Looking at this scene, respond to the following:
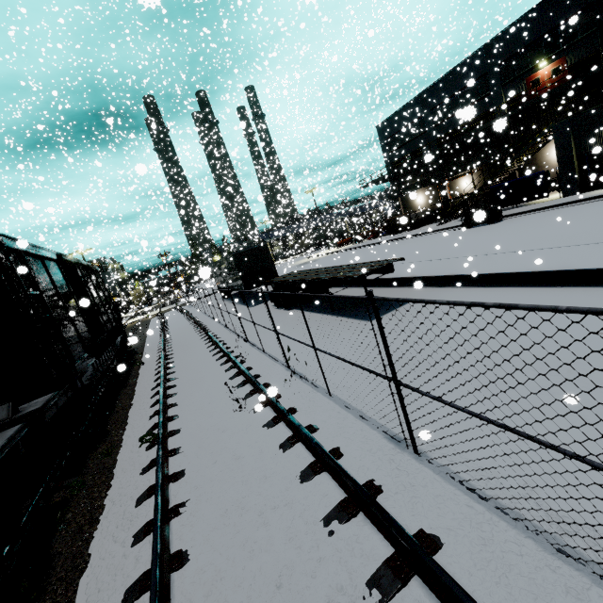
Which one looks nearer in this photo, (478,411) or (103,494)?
(478,411)

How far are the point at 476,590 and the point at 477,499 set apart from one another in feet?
2.69

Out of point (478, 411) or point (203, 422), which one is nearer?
point (478, 411)

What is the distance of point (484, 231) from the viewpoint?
1959 cm

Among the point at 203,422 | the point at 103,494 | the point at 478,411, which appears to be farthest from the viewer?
the point at 203,422

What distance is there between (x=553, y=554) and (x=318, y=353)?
594 centimetres

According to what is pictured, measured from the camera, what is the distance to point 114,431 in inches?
288

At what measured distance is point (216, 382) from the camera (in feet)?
26.3

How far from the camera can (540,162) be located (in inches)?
1119

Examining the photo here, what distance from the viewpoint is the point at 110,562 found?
141 inches

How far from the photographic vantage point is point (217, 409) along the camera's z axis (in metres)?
6.50

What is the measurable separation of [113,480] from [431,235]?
2802cm

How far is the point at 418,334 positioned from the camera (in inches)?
314

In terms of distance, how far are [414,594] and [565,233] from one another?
1513 centimetres

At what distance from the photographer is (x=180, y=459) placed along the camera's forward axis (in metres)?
5.06

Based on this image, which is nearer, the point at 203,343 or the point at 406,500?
the point at 406,500

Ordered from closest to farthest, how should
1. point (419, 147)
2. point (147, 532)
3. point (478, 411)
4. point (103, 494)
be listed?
point (147, 532)
point (478, 411)
point (103, 494)
point (419, 147)

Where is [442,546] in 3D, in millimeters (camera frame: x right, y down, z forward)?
(1193, 2078, 2553)

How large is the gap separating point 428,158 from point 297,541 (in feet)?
20.9

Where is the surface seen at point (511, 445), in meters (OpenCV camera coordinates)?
(2.39, 1.64, 3.44)

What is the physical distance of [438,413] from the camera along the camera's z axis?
4.32 meters

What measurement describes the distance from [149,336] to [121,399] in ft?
41.0

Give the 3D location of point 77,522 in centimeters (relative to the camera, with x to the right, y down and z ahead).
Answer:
(-333, 329, 449)
